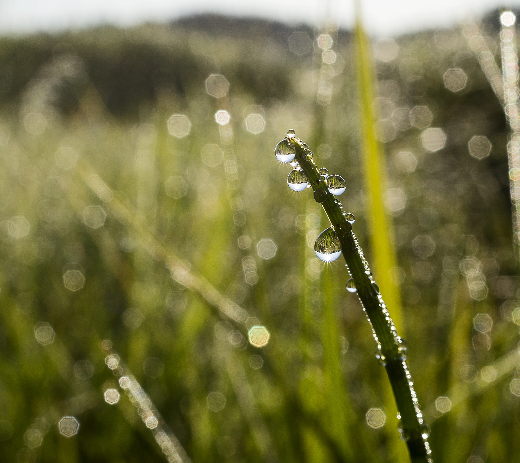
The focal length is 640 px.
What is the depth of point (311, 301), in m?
0.099
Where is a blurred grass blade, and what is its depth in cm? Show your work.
Position in the image: (376, 179)
Edges: (358, 7), (397, 330)
Size in the image = sqrt((397 - 358)^2 + (330 - 7)^2) = 325 px
Physical size: about 4.7 cm
Distance from the camera = focal length * physical size / size in the image = 640 * 4.7 / 325 = 9.3 cm
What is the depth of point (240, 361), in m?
0.125
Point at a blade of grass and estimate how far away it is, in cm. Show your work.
Position in the image: (371, 309)
Edges: (288, 134), (431, 459)
Size in the image = sqrt((431 - 288)^2 + (459 - 134)^2) = 355 px
Physical size: about 2.6 cm
Distance from the camera = focal length * physical size / size in the image = 640 * 2.6 / 355 = 4.7 cm
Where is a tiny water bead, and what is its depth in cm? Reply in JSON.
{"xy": [327, 246], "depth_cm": 5.1}
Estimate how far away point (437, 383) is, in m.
0.129
